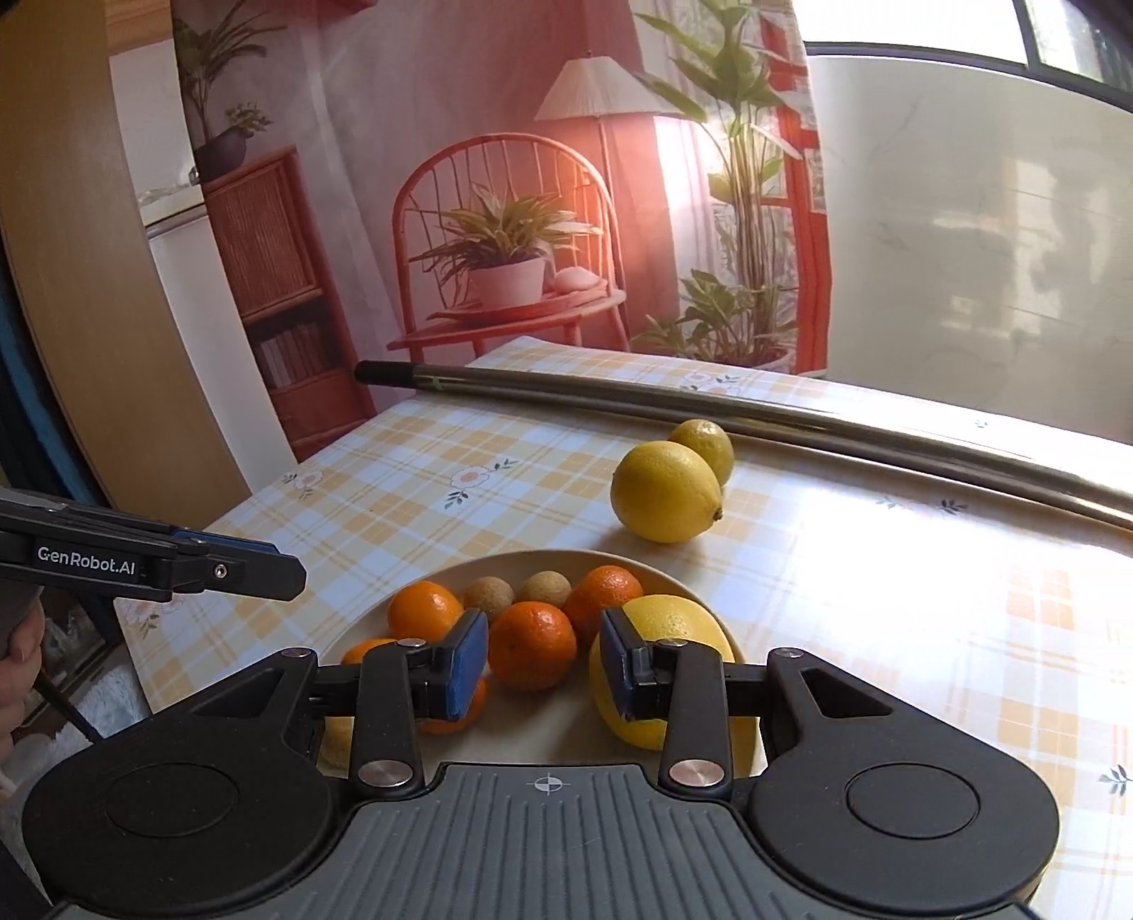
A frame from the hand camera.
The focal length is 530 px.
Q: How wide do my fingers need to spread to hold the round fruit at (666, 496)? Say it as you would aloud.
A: six centimetres
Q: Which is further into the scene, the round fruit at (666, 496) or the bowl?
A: the round fruit
